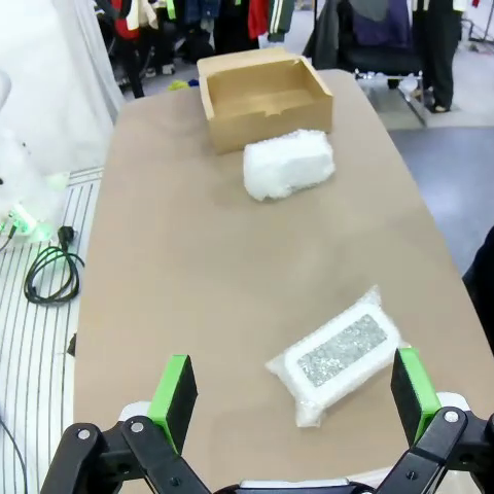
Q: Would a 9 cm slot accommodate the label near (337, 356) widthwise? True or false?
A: true
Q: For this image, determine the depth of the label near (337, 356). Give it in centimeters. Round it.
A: 42
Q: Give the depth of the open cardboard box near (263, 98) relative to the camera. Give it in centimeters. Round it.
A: 82
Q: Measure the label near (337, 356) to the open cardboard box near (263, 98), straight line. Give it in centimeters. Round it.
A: 63
